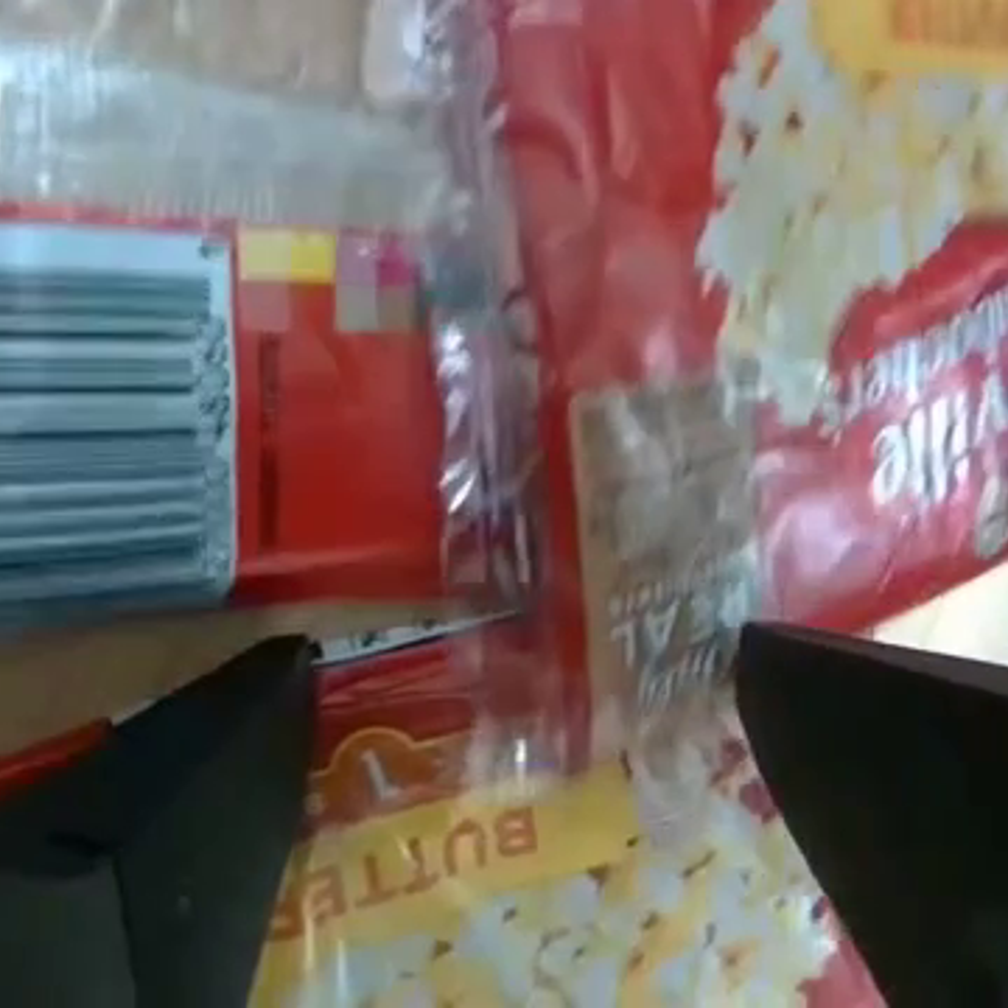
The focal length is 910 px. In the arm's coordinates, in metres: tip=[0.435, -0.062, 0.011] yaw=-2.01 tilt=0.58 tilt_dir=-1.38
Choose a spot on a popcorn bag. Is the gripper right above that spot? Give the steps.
Popcorn bag: at (877, 345)
Where the gripper would land: (518, 671)
Error right in the picture: about 0.050 m
Error up in the picture: about 0.041 m
Picture right, in the arm's axes = (cos(yaw), sin(yaw)) = (cos(-2.01), sin(-2.01)) = (-0.425, -0.905)
Picture up, in the arm's axes = (-sin(yaw), cos(yaw)) = (0.905, -0.425)
Move = error right * picture right + error up * picture up = 0.050 * (-0.425, -0.905) + 0.041 * (0.905, -0.425) = (0.016, -0.063) m
New position = tip + move = (0.435, -0.062) + (0.016, -0.063) = (0.451, -0.125) m
Length of the move = sqrt(0.016^2 + (-0.063)^2) = 0.065 m
Lined up (within 0.02 m)? 0.065 >= 0.02, so no
